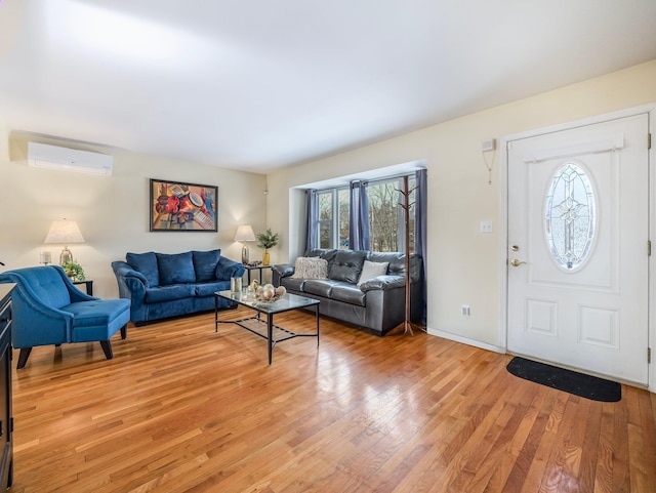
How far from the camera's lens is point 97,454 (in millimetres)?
1635

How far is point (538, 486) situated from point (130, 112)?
14.2ft

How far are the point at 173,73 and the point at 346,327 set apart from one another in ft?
10.6

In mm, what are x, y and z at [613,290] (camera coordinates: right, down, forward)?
(2316, 358, 2469)

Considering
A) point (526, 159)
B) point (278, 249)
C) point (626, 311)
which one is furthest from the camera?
point (278, 249)

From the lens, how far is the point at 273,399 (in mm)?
2193

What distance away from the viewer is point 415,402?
216cm

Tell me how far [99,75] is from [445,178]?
11.1 ft

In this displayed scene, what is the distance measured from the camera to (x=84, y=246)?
14.2 ft

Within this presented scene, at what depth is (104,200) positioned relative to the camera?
14.6 ft

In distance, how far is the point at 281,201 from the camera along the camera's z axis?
235 inches

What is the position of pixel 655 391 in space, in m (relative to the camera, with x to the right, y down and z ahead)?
(2.45, 1.08, 2.28)

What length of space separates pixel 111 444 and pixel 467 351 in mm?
3006

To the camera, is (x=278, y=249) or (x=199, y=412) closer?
(x=199, y=412)

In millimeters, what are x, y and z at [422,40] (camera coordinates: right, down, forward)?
(633, -1375, 2031)

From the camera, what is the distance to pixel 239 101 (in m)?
2.95

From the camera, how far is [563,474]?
1517 millimetres

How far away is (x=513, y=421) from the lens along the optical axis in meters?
1.94

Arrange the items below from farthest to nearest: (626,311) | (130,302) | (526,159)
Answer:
(130,302) → (526,159) → (626,311)

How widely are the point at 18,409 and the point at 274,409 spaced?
1.72m

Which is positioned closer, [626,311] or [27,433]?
[27,433]

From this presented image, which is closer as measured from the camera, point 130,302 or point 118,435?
point 118,435

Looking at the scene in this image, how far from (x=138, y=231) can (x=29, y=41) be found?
3.12 meters
